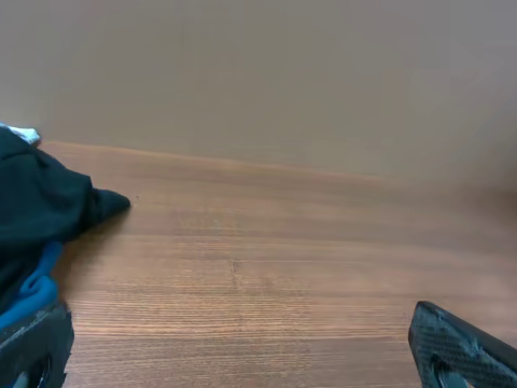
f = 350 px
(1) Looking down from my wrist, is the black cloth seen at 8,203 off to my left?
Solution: yes
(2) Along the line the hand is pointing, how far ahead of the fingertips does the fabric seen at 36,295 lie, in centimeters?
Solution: Around 13.4 cm to go.
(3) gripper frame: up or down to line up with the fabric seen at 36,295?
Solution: Move the gripper down.
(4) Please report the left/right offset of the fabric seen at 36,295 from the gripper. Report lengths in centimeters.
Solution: Close to 15.9 cm left.
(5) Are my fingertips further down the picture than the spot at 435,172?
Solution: Yes.
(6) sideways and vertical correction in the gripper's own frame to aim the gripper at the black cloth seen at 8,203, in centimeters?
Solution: Shift 20.3 cm left and 6.5 cm down.
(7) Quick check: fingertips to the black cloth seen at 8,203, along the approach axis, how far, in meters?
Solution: That'd be 0.193 m.
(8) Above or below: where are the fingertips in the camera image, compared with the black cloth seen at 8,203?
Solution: The fingertips appear below the black cloth seen at 8,203 in the camera image.
